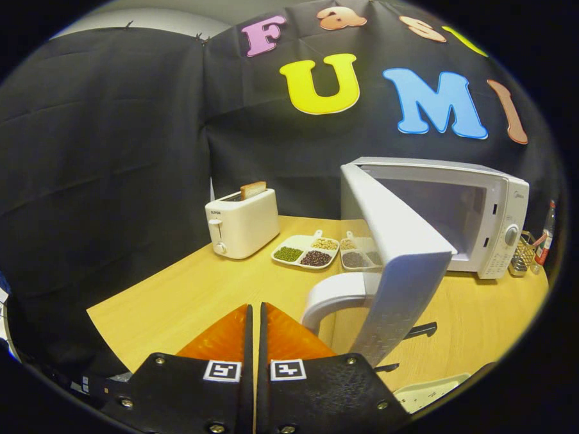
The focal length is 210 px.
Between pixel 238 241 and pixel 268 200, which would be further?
pixel 268 200

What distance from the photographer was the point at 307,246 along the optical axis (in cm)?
55.5

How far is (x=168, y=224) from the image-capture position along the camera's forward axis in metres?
0.76

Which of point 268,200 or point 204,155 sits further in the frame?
point 204,155

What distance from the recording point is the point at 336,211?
2.572 ft

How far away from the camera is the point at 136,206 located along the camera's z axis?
624 mm

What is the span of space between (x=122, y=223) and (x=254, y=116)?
27.94 inches

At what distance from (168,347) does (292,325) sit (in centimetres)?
28.6

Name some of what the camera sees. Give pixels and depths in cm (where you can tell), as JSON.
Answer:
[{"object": "curved handle", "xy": [334, 295]}, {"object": "desk", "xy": [202, 298], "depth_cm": 36.9}, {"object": "divided dish", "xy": [306, 250], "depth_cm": 53.3}, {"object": "toaster", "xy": [241, 222], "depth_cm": 48.4}]

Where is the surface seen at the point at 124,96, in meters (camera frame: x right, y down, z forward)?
(-0.592, -0.544, 0.472)

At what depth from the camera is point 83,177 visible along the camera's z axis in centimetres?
42.2

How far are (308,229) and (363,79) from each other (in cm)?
66.3

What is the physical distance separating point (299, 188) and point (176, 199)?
0.51 meters

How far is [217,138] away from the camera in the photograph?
869 millimetres

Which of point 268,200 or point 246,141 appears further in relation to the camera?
point 246,141

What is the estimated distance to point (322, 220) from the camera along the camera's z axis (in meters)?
0.76

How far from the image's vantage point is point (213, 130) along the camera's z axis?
33.84 inches

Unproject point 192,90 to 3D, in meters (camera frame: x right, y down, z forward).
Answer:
(-0.422, -0.696, 0.734)
